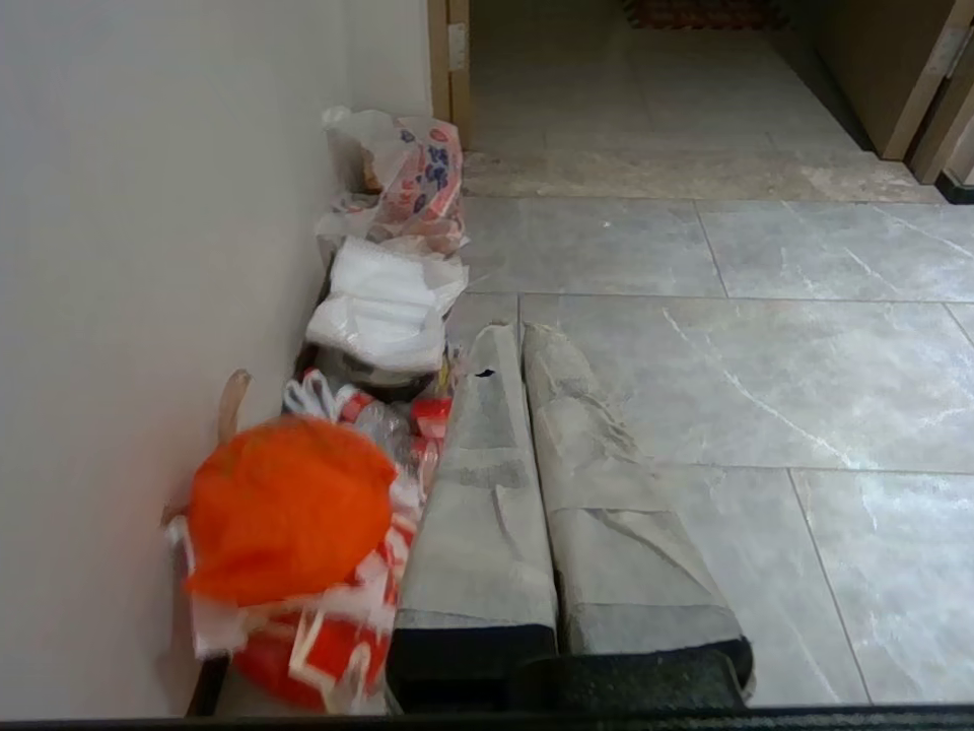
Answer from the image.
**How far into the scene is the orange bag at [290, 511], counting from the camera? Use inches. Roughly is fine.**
24 in

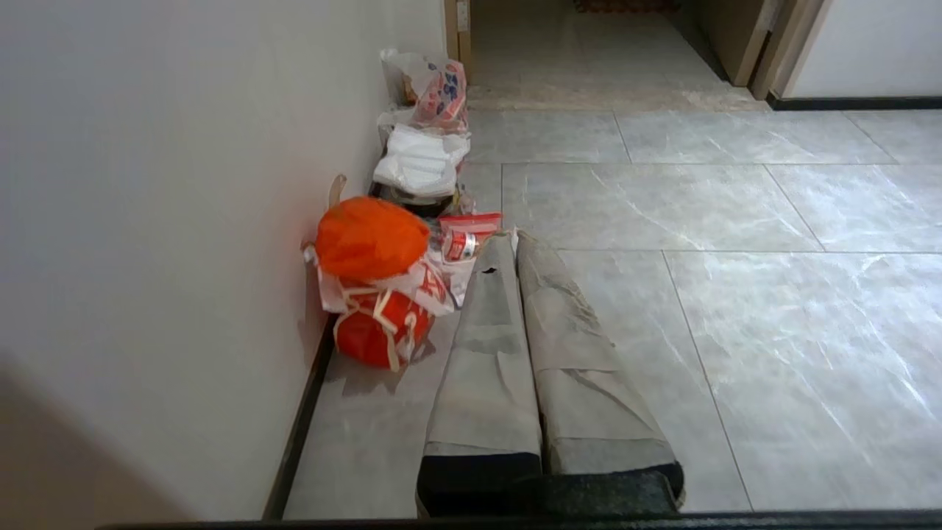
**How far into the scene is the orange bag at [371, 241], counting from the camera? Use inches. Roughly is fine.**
31 in

